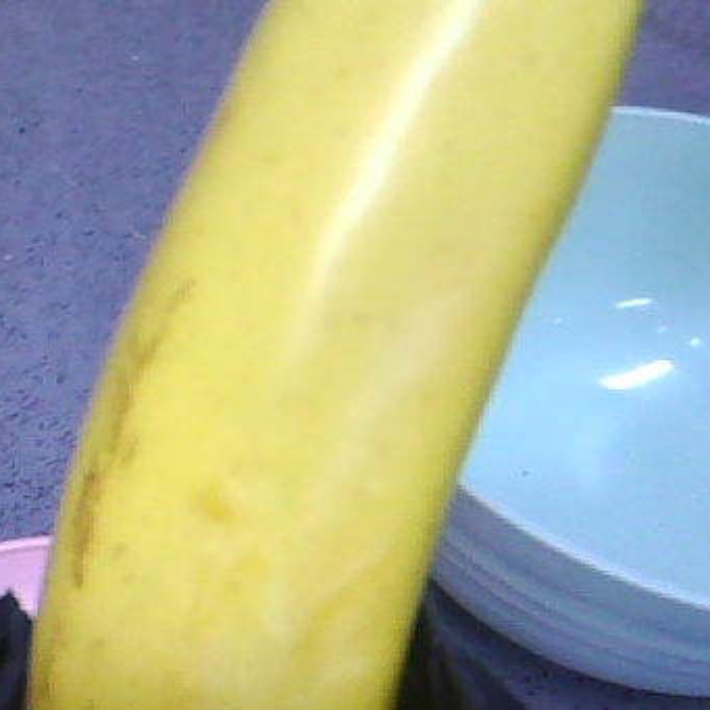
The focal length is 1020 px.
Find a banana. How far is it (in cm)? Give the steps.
Location: (379, 188)
Endpoints: (86, 429), (439, 529)
Apparent size = √((439 − 86)² + (529 − 429)²) = 367 px
Actual size ≈ 3.5 cm
Depth = focal length × actual size ÷ apparent size = 1020 × 3.5 ÷ 367 = 9.7 cm
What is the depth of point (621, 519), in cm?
33.3
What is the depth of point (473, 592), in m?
0.258
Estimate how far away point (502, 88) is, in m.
0.095
